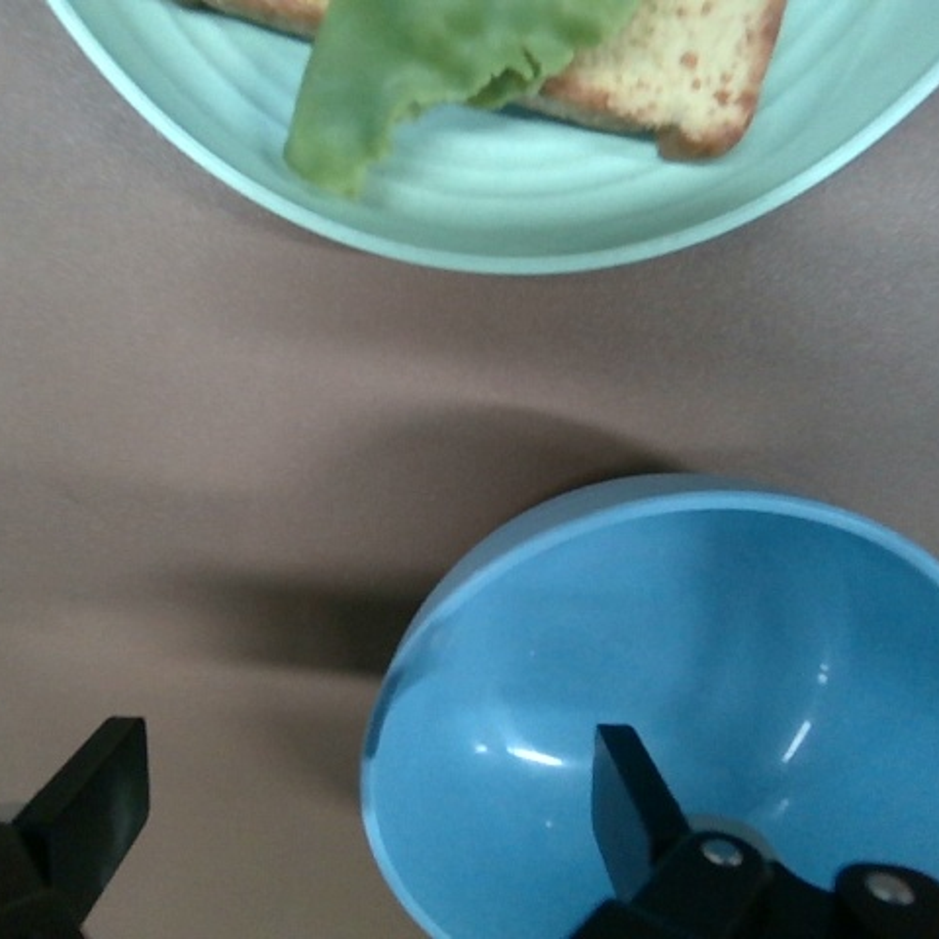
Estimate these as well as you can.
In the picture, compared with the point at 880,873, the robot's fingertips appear higher.
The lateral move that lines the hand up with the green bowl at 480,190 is 2.3 cm right.
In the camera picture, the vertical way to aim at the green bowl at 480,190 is up.
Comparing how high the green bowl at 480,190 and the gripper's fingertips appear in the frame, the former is higher.
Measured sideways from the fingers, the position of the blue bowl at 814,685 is 11.2 cm right.
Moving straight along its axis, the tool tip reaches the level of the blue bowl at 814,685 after 3.0 cm.
